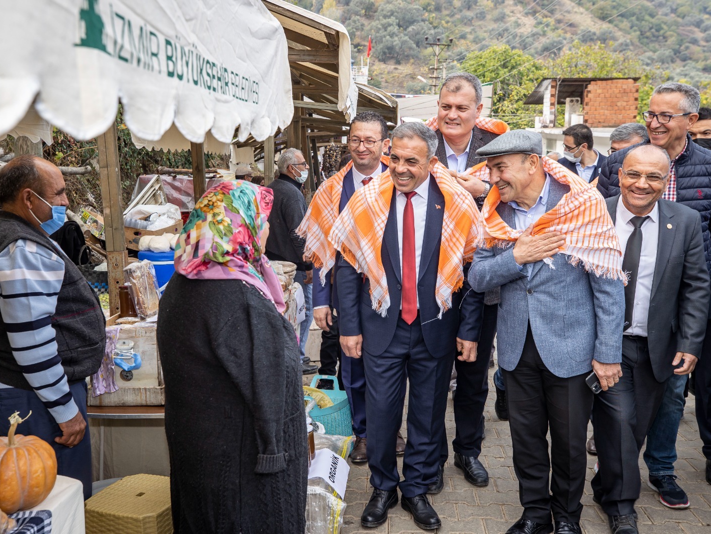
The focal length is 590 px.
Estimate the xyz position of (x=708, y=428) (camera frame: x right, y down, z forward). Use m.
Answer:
(2.39, 1.09, 4.11)

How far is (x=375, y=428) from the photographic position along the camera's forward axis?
357 centimetres

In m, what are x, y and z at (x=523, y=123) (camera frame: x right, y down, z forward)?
(15.11, -12.90, 54.20)

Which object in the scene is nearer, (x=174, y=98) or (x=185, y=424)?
(x=174, y=98)

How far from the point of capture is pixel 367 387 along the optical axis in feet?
11.9

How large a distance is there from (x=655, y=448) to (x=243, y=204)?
3.14m

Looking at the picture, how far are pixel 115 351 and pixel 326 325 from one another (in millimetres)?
1346

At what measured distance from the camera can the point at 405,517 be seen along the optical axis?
3.64m

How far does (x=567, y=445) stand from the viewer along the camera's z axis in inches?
129

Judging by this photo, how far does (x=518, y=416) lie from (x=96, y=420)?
8.18 feet

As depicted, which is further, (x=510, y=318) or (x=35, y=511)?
(x=510, y=318)

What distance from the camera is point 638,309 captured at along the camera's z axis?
3413 mm

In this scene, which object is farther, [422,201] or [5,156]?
[5,156]

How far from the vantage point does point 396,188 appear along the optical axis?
3429 mm

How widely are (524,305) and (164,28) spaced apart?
2274mm

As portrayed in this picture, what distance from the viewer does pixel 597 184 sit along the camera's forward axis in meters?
4.43

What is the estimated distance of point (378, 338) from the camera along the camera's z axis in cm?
348

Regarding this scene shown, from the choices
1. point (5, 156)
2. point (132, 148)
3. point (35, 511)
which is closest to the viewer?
point (35, 511)

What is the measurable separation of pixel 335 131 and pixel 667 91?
13229 millimetres

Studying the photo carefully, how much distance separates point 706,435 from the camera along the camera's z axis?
4113 millimetres

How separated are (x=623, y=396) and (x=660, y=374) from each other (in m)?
0.25

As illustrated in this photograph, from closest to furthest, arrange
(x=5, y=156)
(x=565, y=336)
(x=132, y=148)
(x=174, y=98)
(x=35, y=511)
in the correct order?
(x=174, y=98) < (x=35, y=511) < (x=565, y=336) < (x=5, y=156) < (x=132, y=148)

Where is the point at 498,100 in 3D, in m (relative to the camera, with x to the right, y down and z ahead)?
(15.91, -18.53, 66.76)
